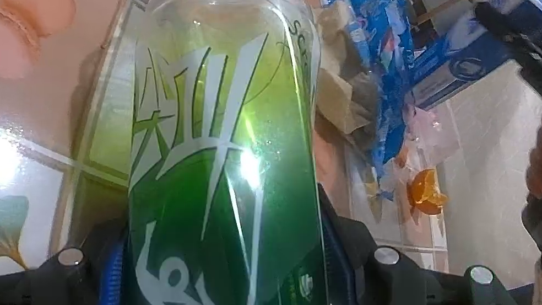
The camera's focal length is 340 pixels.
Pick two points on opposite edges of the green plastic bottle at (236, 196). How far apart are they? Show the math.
Physical span: about 5.3 cm
Edge pixels: (127, 196), (316, 196)
Span in pixels = 316 - 127 = 189 px
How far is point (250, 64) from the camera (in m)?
0.098
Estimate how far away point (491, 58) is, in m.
0.218
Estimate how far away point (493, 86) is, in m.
1.420
